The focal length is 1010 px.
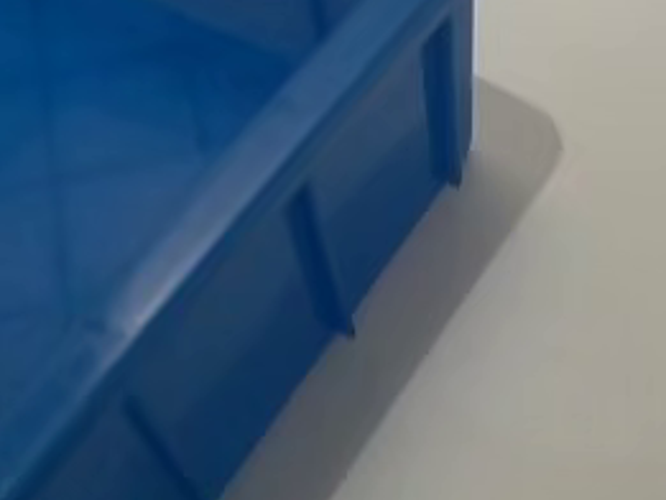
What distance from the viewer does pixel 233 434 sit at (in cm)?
19.3

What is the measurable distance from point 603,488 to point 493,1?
14.3 centimetres

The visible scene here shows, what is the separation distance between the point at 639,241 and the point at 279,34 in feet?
0.33

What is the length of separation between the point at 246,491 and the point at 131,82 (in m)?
0.12

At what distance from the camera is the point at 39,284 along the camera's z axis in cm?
23.4

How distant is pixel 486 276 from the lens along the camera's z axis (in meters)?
0.23

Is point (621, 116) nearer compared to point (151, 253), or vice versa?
point (151, 253)

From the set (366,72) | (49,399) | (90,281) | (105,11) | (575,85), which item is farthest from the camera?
(105,11)

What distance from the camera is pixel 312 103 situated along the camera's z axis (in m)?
0.16

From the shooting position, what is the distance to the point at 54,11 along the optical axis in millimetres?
283

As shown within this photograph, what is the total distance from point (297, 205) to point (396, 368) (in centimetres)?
5.4

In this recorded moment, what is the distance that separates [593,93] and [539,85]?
1.4 cm

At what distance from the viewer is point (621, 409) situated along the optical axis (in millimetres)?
202

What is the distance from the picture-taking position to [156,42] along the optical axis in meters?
0.27

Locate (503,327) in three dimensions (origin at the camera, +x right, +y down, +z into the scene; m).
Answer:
(0.037, 0.017, 0.217)

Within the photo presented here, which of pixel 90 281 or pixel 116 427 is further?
pixel 90 281

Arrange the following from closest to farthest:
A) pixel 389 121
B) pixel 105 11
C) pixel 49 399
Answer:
pixel 49 399 < pixel 389 121 < pixel 105 11

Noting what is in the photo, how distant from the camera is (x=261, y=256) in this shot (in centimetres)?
17.4

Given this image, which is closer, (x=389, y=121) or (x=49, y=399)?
(x=49, y=399)

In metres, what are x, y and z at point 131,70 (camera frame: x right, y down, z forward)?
(-0.049, -0.044, 0.270)

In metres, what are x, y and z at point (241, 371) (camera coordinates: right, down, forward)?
(-0.016, 0.022, 0.186)

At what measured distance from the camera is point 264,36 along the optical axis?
0.26m
